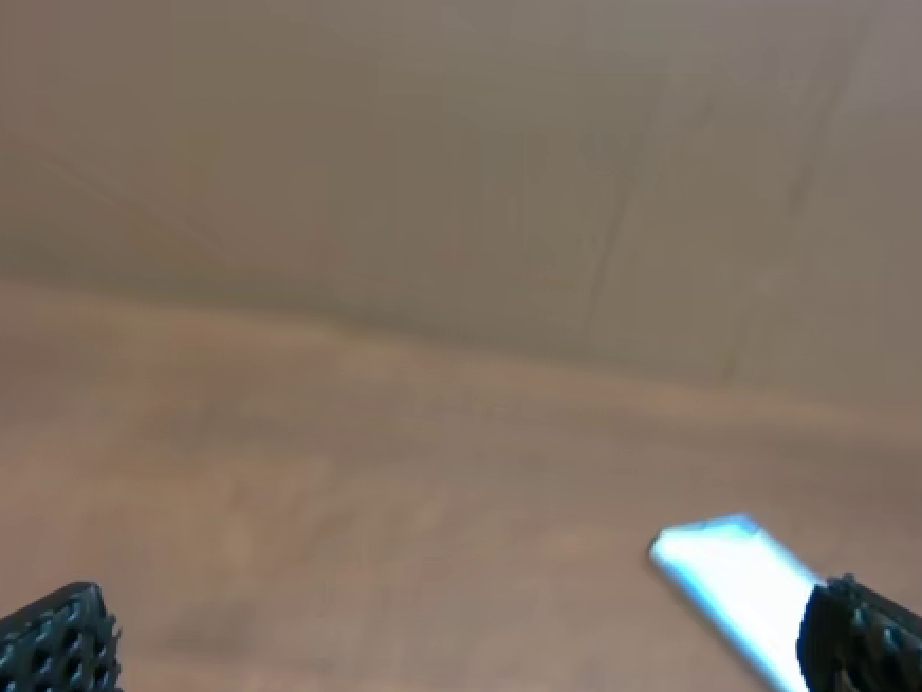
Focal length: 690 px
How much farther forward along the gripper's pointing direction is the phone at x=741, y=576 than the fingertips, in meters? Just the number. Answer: 0.224
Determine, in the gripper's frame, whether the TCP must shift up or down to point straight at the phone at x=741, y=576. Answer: down
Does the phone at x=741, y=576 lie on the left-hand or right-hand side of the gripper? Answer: right
